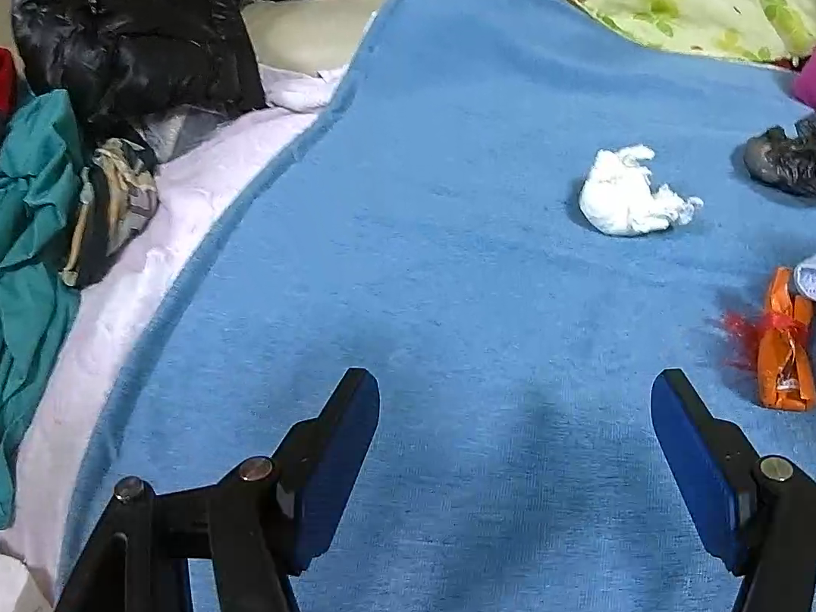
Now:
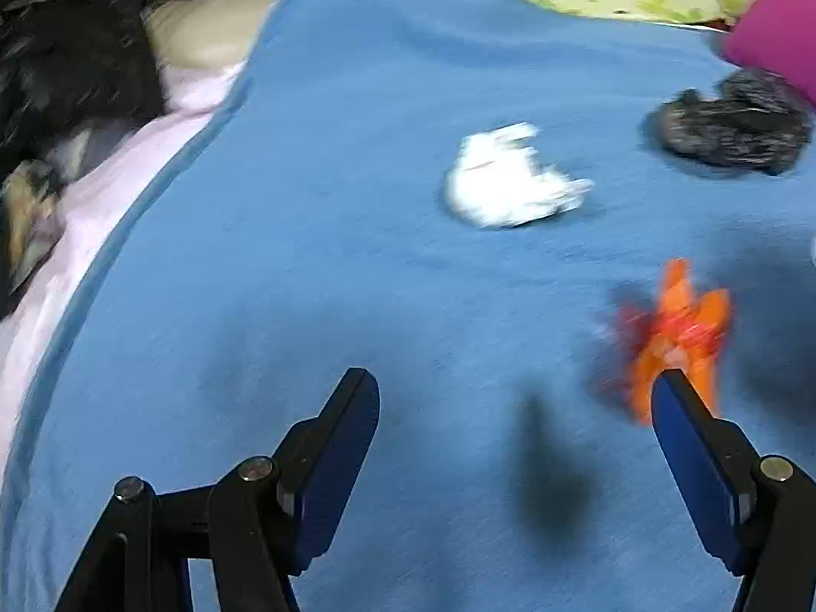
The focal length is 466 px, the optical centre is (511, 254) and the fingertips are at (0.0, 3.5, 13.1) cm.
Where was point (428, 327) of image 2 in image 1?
[564, 318]
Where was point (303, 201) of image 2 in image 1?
[431, 199]
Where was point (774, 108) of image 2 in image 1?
out of view
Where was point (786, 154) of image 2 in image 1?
out of view
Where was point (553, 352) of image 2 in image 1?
[672, 343]
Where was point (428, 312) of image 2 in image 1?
[564, 304]
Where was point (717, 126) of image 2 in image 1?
[799, 160]
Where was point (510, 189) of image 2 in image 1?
[634, 201]
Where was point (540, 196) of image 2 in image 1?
[659, 210]
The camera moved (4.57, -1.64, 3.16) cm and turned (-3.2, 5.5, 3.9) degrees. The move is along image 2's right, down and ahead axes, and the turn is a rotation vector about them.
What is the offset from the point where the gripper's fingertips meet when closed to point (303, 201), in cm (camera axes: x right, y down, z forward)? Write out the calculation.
Match in image 1: (431, 199)
Lens distortion: too large to triangulate
Depth by eye ≈ 28.1 cm
Right of the camera ≈ -13.6 cm
Down from the camera ≈ -3.5 cm
Offset = (right, down, depth) − fingertips = (-13.6, -3.5, 28.1) − (0.0, 3.5, 13.1) = (-13.6, -7.0, 15.0) cm
Between the fingers? no
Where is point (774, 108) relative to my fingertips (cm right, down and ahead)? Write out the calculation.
Match in image 1: out of view, so can't triangulate
Depth by eye ≈ 27.4 cm
Right of the camera ≈ 18.2 cm
Down from the camera ≈ -10.1 cm
Offset = (right, down, depth) − fingertips = (18.2, -10.1, 27.4) − (0.0, 3.5, 13.1) = (18.2, -13.6, 14.3) cm
Between the fingers? no
